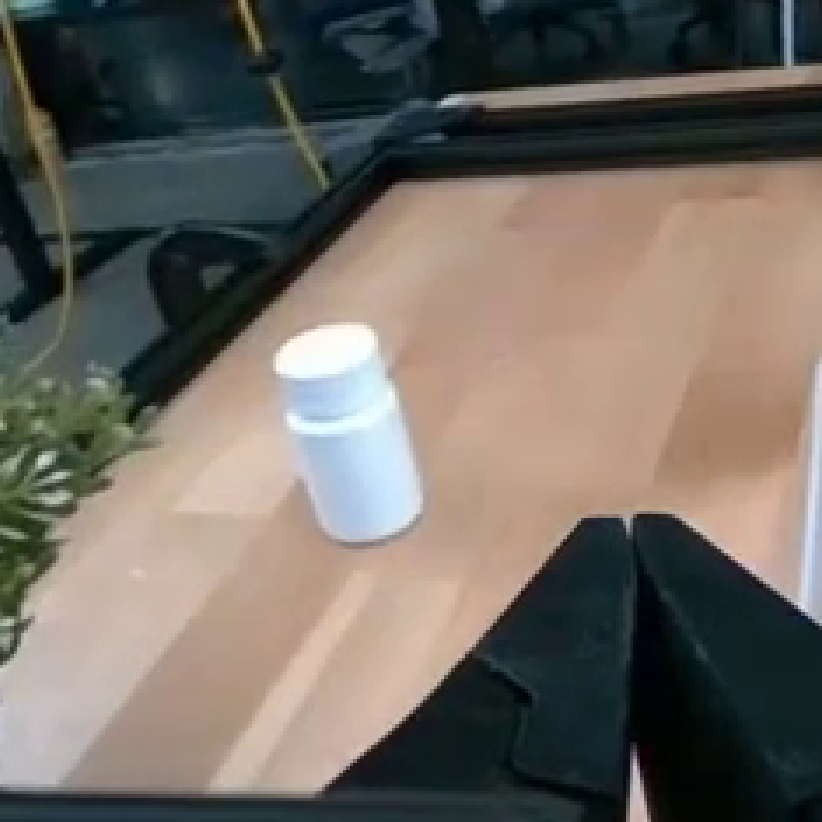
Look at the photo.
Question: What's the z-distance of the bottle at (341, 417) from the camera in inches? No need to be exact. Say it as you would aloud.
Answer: Fifteen inches.

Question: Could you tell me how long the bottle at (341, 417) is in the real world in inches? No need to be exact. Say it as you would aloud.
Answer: Three inches.

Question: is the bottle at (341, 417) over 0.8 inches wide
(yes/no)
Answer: Yes.

